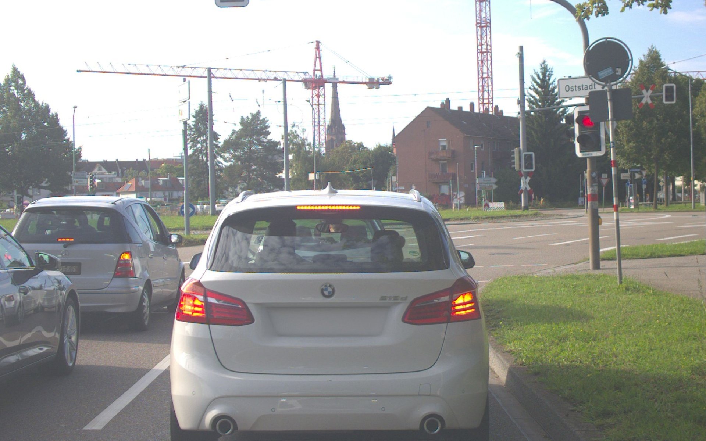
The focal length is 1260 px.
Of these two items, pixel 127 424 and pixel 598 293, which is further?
pixel 598 293

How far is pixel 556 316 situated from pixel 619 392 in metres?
5.15

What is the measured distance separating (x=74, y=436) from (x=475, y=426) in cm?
299

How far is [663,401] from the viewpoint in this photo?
8.15m

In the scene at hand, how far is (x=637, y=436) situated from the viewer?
702 cm

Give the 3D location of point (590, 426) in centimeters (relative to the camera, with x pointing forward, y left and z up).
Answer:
(767, -146, -128)

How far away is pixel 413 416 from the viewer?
21.1ft

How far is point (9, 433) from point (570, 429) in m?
3.62

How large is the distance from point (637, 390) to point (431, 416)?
2.49 metres

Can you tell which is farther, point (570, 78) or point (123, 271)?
point (570, 78)

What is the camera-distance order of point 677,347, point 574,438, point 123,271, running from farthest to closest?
point 123,271, point 677,347, point 574,438

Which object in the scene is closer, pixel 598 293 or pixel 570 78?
pixel 598 293

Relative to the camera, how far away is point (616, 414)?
7.75 metres

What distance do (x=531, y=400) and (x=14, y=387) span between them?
13.0 feet

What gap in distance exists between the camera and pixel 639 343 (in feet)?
36.7

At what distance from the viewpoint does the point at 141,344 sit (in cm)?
1314

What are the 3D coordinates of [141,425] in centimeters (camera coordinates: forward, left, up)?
(856, 143, -141)

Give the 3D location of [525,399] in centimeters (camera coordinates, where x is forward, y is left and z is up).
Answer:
(957, -133, -139)

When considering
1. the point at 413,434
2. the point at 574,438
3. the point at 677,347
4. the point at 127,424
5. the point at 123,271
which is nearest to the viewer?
the point at 413,434

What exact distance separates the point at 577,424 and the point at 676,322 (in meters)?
5.63

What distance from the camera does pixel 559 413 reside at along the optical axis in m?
8.15

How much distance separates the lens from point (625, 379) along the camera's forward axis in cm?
896

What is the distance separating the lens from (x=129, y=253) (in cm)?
1401
